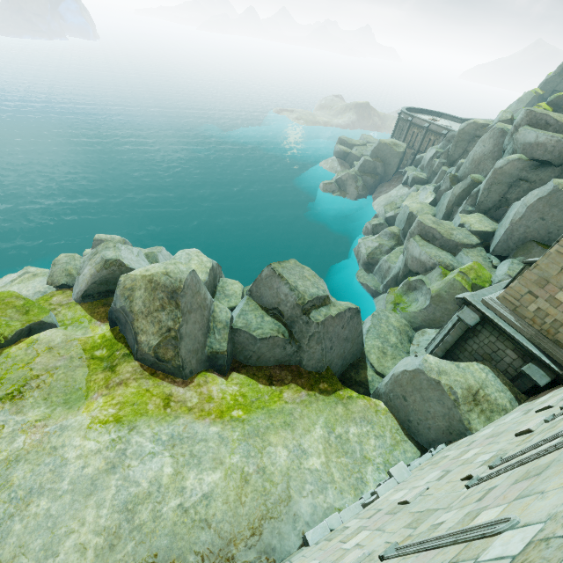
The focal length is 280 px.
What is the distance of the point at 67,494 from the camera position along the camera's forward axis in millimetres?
8805

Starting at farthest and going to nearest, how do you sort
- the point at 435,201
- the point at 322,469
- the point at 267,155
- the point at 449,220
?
the point at 267,155 > the point at 435,201 > the point at 449,220 > the point at 322,469

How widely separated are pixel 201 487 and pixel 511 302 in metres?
15.7

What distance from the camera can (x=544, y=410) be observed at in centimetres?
975

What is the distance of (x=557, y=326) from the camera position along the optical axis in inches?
484

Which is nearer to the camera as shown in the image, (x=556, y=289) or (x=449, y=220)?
(x=556, y=289)

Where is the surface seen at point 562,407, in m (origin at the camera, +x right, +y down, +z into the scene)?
(8.64, 3.88, 8.66)

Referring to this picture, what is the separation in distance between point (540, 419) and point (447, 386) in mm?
4580

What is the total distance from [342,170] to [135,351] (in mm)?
51130

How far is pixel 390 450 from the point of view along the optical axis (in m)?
13.7

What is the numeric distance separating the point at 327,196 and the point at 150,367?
4031 cm

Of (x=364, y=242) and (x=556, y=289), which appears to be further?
(x=364, y=242)

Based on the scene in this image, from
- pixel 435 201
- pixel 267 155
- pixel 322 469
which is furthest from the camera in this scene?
pixel 267 155

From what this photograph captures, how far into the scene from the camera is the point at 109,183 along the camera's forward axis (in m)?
57.4

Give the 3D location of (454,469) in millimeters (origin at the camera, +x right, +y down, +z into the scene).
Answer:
(5431, 5900, 8844)

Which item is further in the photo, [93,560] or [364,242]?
[364,242]

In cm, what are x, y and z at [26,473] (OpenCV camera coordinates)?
(-841, 635, 930)

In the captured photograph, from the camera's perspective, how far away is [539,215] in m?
19.9

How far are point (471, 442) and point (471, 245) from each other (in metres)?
16.9

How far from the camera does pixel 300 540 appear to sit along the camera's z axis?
32.1ft

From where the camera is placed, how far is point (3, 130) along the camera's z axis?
2554 inches

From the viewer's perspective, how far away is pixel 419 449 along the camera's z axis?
13992 millimetres

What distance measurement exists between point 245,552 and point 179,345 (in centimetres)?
794
